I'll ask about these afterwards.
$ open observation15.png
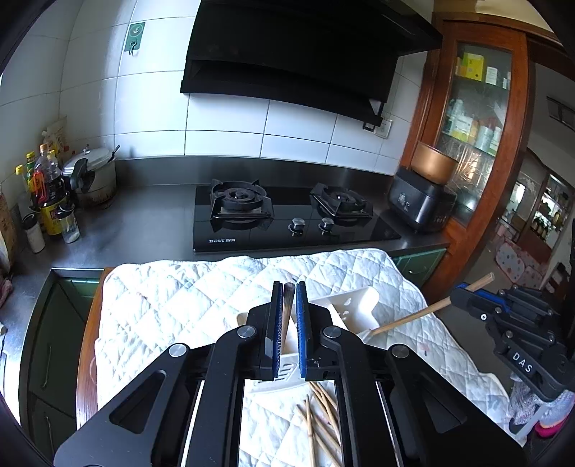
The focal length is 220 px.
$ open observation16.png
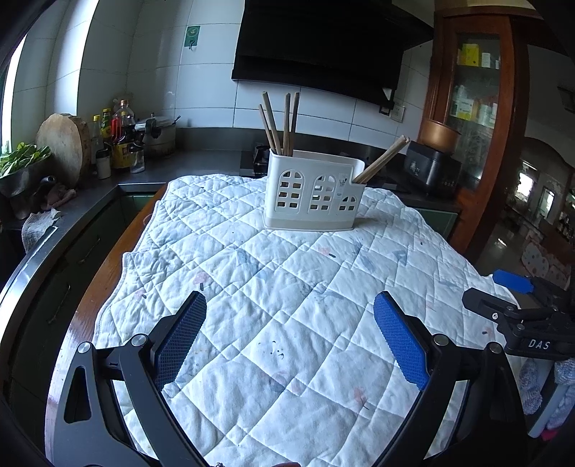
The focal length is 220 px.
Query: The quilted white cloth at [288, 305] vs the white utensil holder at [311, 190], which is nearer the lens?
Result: the quilted white cloth
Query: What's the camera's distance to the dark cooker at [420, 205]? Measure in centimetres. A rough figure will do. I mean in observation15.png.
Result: 82 cm
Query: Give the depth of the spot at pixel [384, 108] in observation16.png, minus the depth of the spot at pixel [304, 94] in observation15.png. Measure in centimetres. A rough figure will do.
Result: 33 cm
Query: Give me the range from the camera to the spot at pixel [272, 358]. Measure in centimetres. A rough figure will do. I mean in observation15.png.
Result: 7 cm
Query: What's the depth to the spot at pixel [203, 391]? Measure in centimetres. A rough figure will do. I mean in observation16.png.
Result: 16 cm
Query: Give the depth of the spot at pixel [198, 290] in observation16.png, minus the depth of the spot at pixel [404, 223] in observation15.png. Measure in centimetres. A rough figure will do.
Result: -67 cm
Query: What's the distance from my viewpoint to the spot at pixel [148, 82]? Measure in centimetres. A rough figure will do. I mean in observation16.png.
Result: 78 cm
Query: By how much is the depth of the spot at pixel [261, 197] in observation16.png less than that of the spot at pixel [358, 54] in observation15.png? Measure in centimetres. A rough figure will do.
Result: 13 cm
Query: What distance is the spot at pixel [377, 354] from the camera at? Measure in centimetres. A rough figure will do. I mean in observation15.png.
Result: 7 cm
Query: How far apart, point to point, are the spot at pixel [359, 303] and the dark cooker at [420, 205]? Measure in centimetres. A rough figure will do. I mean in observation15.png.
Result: 73 cm
